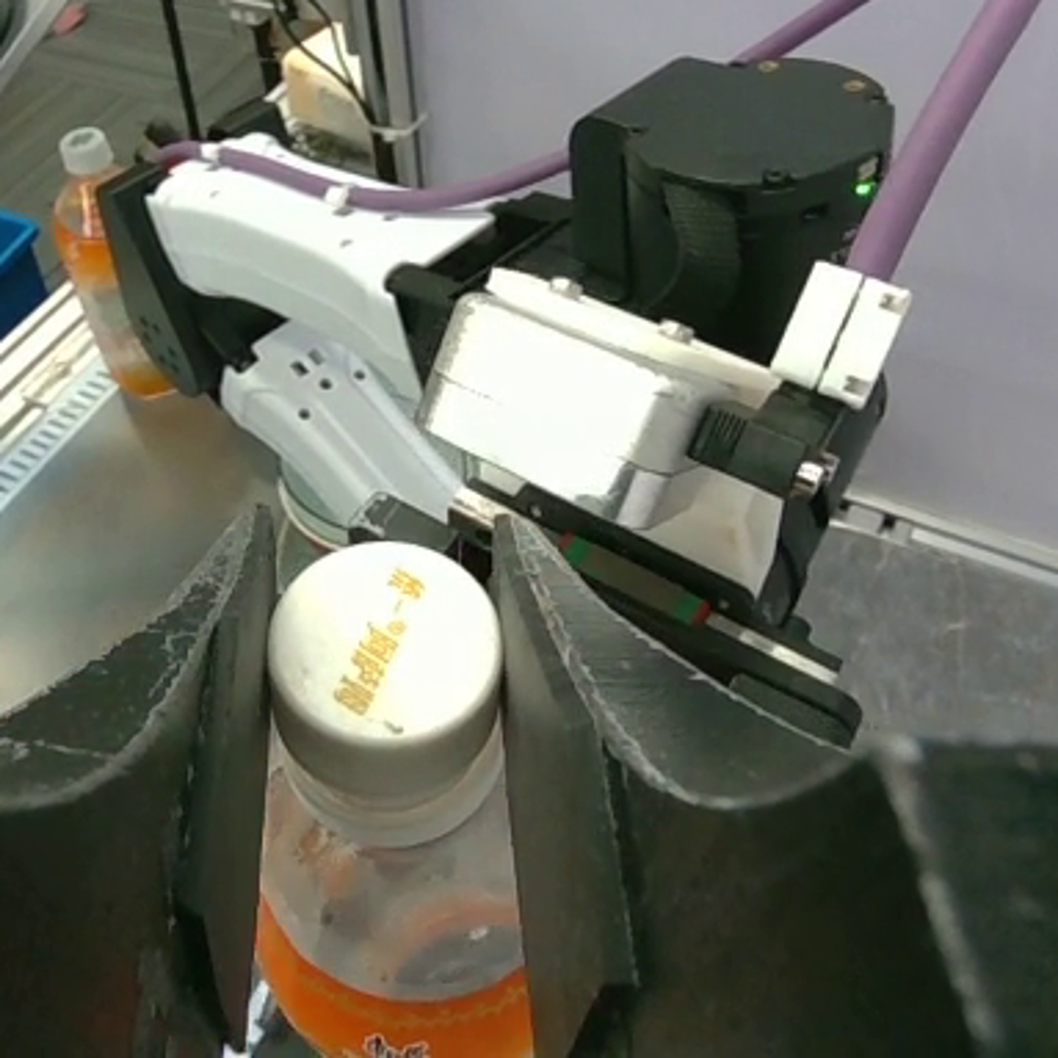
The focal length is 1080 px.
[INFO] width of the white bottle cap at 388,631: 0.026 m
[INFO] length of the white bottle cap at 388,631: 0.037 m
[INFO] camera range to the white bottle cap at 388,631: 0.132 m
